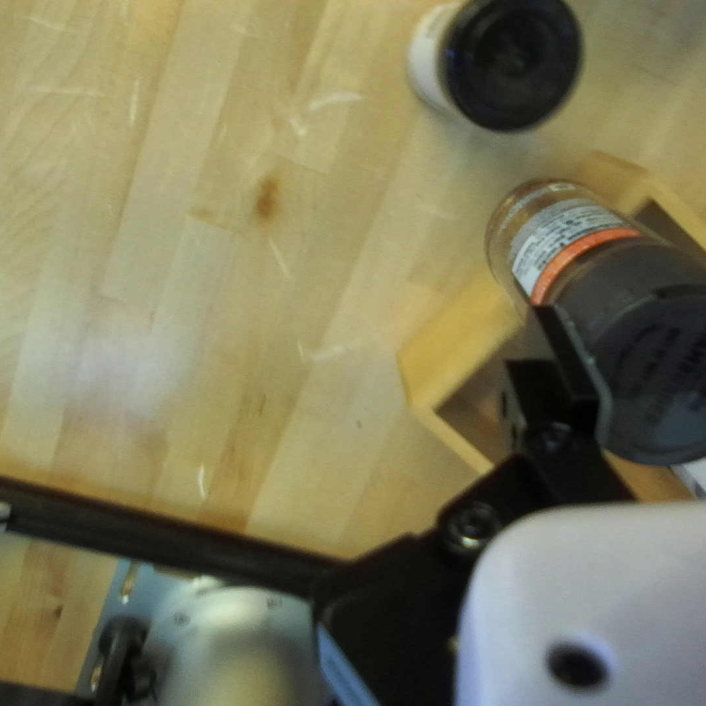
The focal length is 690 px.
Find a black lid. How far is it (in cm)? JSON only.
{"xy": [514, 38], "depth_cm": 21.3}
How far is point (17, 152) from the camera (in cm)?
31.1
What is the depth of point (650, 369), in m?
0.139
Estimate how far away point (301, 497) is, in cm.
40.2
